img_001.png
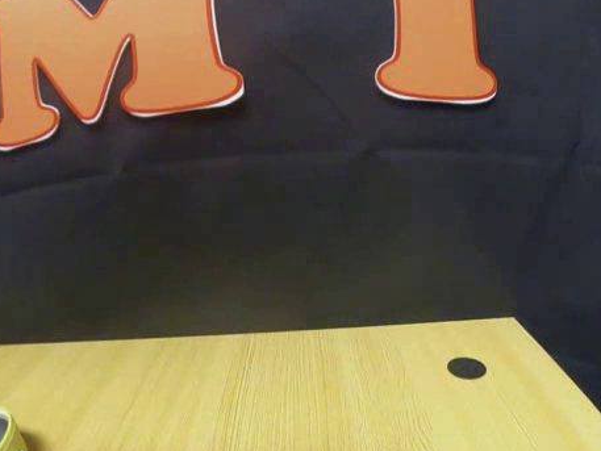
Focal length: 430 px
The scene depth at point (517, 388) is 42.5 cm.
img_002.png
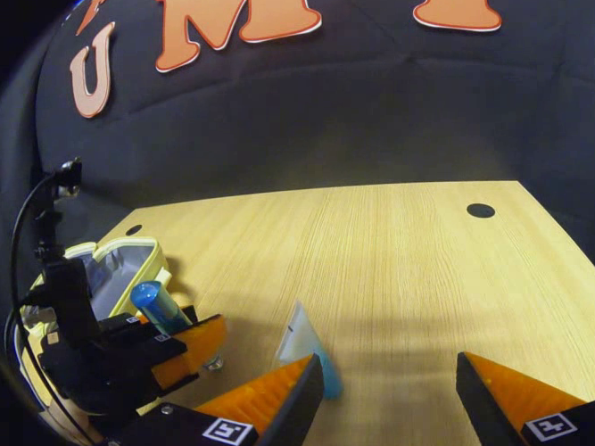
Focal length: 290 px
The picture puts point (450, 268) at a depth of 32.9 cm.
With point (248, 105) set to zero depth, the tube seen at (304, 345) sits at -34.3 cm.
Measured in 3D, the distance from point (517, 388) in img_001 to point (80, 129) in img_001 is 65.4 cm.
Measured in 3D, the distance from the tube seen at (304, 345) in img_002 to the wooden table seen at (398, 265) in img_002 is 22.7 cm.
